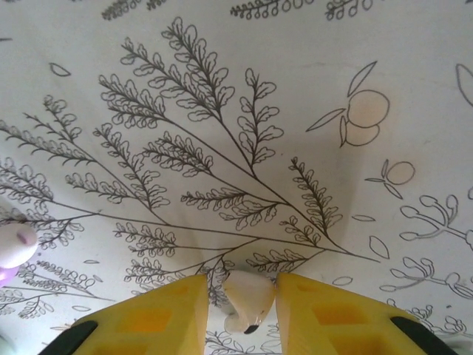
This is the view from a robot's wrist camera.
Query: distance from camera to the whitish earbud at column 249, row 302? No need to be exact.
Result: Its depth is about 9 cm.
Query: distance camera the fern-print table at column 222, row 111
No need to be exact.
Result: 7 cm or so.
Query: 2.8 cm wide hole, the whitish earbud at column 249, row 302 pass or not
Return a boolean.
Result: True
